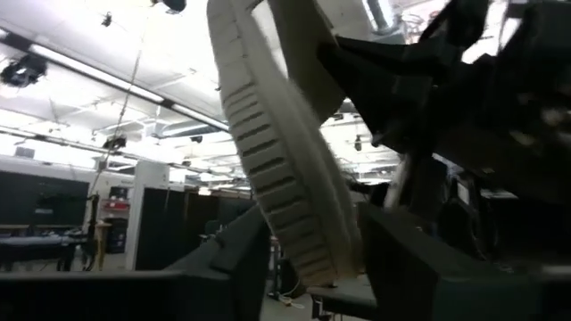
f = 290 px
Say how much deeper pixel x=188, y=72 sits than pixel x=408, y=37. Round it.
Approx. 3 ft

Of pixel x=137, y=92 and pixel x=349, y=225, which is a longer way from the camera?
Pixel x=137, y=92

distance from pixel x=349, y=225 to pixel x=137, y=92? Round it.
Approx. 10 ft

